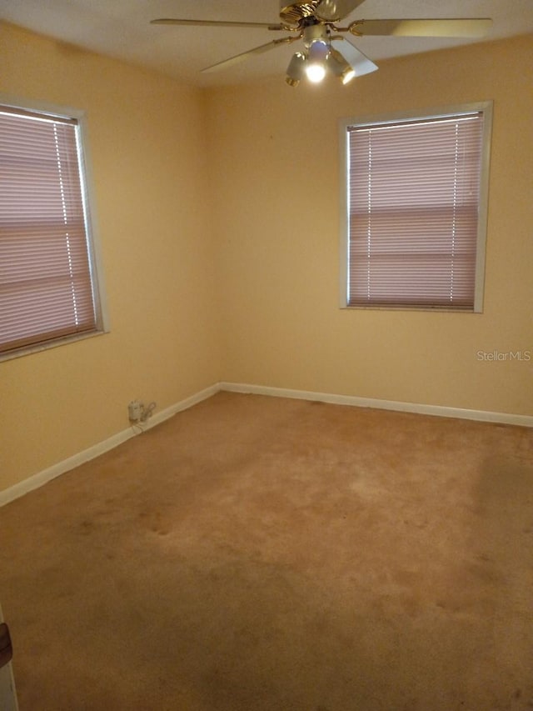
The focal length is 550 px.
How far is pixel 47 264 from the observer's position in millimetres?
3391

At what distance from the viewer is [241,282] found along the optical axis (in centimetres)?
494

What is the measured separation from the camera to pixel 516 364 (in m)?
4.02

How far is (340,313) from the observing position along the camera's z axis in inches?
180

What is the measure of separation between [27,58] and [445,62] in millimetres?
2710

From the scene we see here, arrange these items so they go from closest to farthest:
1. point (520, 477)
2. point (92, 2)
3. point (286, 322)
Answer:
point (92, 2) < point (520, 477) < point (286, 322)

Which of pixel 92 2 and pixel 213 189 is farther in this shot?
pixel 213 189

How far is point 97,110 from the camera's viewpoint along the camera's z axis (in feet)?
11.9

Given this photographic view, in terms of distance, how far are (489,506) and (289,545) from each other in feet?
3.75

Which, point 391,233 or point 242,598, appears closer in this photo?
point 242,598

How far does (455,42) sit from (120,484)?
355cm

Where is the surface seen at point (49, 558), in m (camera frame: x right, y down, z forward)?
(-1.05, 0.98, 2.64)

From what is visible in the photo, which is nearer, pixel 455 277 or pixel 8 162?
pixel 8 162

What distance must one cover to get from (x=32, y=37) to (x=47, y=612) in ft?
10.1

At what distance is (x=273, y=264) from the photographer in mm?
4742

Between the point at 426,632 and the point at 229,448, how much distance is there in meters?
2.04

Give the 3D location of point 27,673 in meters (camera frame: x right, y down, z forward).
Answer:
(-0.86, 1.15, 1.97)

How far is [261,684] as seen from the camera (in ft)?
6.20

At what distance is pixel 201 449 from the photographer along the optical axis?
3891 mm

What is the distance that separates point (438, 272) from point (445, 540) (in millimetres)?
2173

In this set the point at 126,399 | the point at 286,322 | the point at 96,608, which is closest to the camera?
the point at 96,608

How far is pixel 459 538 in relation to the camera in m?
2.69

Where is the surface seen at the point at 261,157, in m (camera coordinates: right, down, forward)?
(-0.05, -1.66, 4.59)
